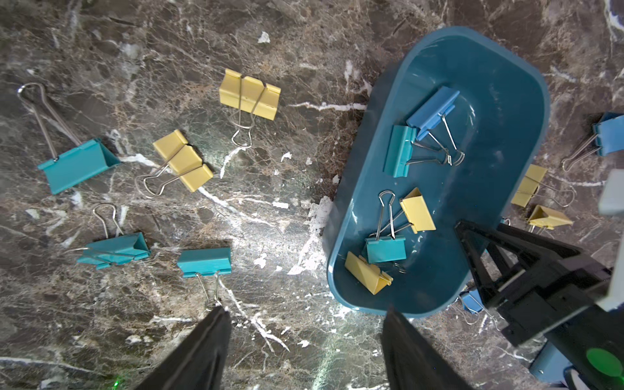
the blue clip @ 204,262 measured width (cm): 2.7
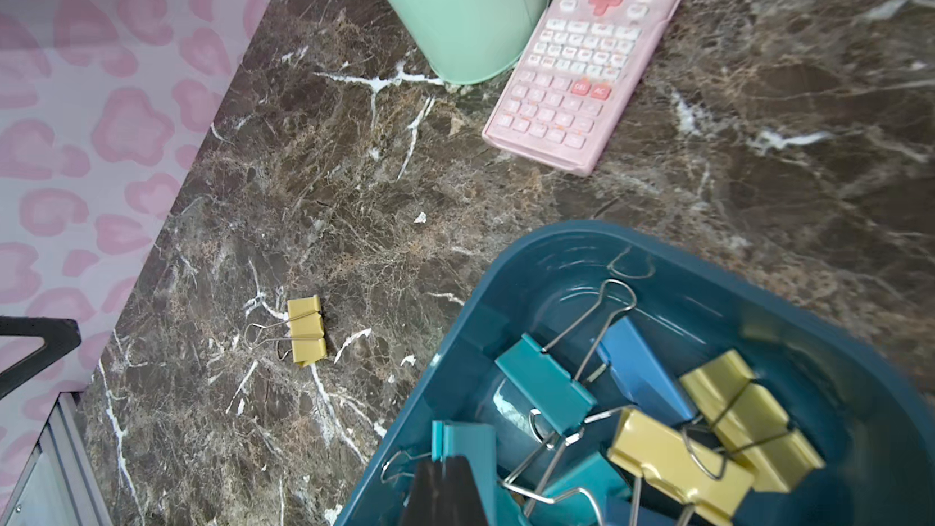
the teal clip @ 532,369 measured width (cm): 2.5
